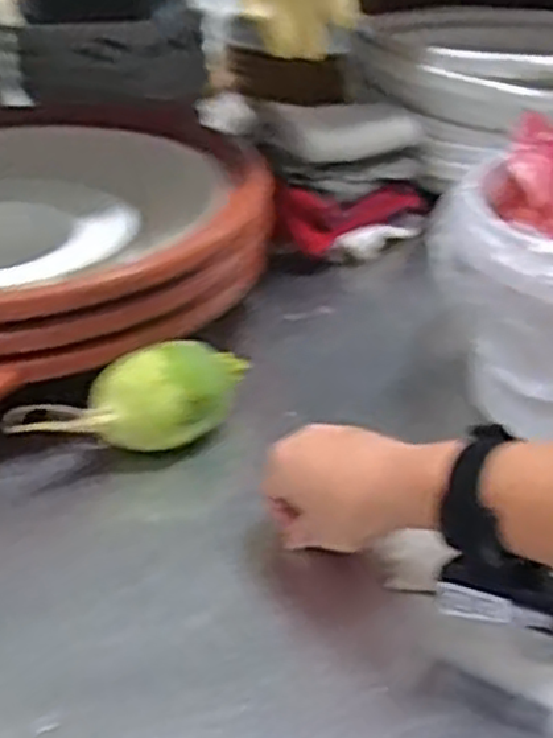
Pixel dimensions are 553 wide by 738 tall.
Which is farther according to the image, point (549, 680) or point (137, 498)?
point (137, 498)

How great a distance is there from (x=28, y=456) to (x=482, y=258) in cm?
32.9

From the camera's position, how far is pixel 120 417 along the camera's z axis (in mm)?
630

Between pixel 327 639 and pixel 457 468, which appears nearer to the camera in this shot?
pixel 457 468

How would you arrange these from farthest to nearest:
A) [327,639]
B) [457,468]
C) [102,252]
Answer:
[102,252] → [327,639] → [457,468]

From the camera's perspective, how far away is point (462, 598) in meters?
0.481

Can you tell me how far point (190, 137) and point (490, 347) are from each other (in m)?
0.364

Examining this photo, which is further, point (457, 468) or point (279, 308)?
point (279, 308)

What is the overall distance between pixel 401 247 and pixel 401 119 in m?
0.119

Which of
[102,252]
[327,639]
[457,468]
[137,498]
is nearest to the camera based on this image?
[457,468]

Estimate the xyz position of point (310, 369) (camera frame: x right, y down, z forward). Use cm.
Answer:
(2.9, 0.0, 75.7)

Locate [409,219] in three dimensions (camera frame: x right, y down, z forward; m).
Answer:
(0.134, -0.148, 0.929)

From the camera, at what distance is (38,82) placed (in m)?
1.085

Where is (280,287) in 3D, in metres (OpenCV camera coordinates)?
(0.006, -0.074, 0.866)

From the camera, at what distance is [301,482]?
1.697 feet

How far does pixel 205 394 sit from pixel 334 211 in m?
0.284

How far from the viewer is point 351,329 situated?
0.801 m

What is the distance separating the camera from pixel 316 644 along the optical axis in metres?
0.517

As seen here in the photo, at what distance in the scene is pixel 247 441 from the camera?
682 millimetres

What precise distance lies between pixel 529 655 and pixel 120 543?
0.257 meters

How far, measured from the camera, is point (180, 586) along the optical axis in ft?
1.836

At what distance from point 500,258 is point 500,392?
0.108m

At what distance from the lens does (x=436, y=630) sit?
51.2 cm
